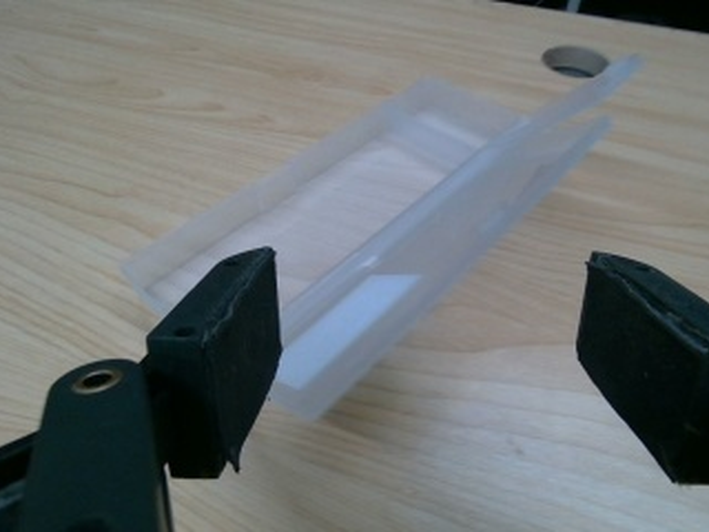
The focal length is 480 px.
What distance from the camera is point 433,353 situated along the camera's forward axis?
19.6 centimetres

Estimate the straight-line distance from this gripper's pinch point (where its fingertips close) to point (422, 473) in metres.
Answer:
0.086

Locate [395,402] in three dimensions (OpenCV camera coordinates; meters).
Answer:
(0.016, 0.052, 0.183)

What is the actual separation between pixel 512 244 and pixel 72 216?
22.9 cm

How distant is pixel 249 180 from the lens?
0.274 m

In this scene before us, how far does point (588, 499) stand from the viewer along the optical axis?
6.14 inches

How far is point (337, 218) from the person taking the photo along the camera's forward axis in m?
0.250

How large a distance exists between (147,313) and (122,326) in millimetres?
11

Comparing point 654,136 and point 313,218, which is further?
point 654,136

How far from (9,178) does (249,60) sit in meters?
0.175

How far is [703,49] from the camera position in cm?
34.7

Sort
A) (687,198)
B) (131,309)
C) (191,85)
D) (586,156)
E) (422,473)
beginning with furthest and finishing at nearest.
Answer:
(191,85) > (586,156) > (687,198) > (131,309) > (422,473)

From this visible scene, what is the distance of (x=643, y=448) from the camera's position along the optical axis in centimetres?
16.5

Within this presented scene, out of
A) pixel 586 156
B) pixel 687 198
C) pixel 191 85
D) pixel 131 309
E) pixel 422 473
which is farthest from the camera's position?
pixel 191 85

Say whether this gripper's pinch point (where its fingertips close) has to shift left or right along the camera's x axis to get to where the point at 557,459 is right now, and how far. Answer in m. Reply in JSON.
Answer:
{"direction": "right", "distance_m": 0.055}

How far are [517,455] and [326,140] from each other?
0.192 meters

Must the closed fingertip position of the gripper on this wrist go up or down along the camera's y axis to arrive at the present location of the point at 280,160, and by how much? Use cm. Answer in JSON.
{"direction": "up", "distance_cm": 6.8}

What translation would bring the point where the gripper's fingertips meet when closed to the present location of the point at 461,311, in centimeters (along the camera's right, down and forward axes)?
(3.0, 1.3, 9.7)

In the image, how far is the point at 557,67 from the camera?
0.345 m

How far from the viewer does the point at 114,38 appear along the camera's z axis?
15.72 inches

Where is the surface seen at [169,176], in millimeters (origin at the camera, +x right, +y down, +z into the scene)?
(-104, -51, 281)

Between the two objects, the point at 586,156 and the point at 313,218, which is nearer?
the point at 313,218

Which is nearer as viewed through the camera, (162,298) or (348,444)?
(348,444)

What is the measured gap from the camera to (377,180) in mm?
268

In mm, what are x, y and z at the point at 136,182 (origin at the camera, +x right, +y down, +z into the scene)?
(-122, -47, 279)

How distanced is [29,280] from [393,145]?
19.9 centimetres

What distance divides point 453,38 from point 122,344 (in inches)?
12.65
